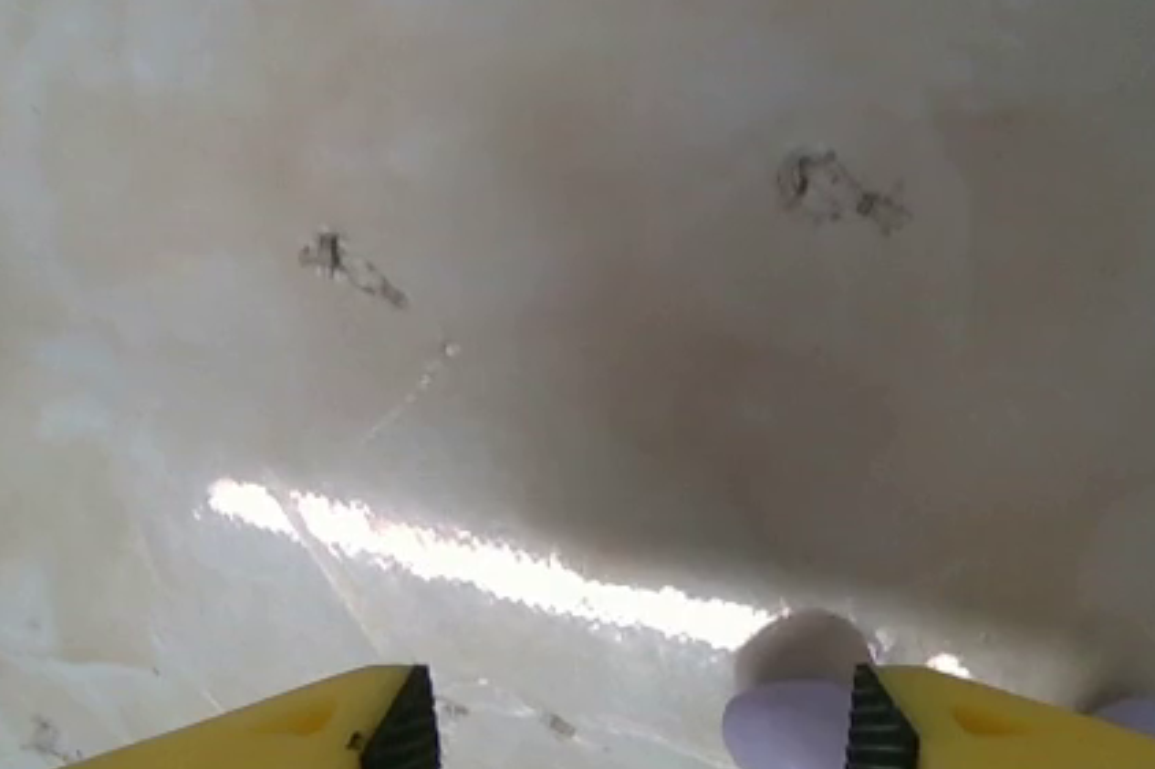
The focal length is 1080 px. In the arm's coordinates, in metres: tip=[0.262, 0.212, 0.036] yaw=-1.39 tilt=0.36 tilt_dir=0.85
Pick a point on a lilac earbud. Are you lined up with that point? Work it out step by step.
Lilac earbud: at (789, 748)
Going straight down, the gripper lands at: (699, 589)
Error right in the picture ≈ 0.011 m
Error up in the picture ≈ -0.011 m
Picture right, in the arm's axes = (cos(yaw), sin(yaw)) = (cos(-1.39), sin(-1.39)) = (0.180, -0.984)
Picture up, in the arm's axes = (-sin(yaw), cos(yaw)) = (0.984, 0.180)
Move = error right × picture right + error up × picture up = 0.011 × (0.180, -0.984) + (-0.011) × (0.984, 0.180) = (-0.009, -0.013) m
Goal = tip + move = (0.262, 0.212) + (-0.009, -0.013) = (0.253, 0.199) m
Distance to move = √((-0.009)² + (-0.013)²) = 0.016 m
Lined up (within 0.02 m)? 0.016 < 0.02, so yes
